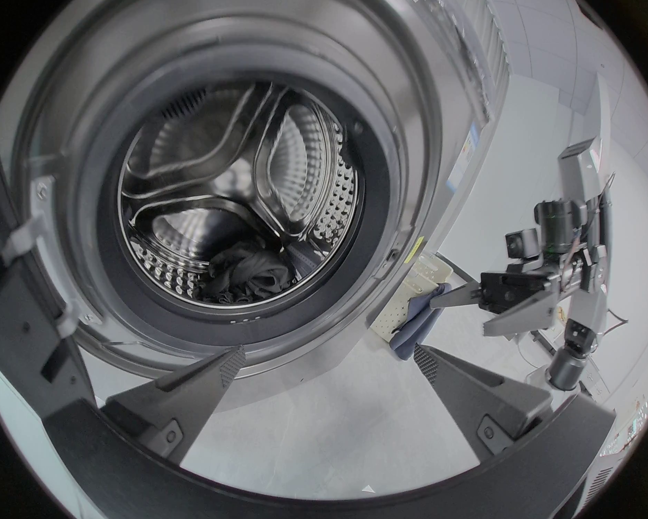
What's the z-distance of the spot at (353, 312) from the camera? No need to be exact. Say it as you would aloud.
thirty-one centimetres
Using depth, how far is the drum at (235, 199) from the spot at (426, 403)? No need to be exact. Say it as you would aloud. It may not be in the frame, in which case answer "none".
ninety centimetres
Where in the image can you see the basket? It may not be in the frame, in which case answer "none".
(416, 290)
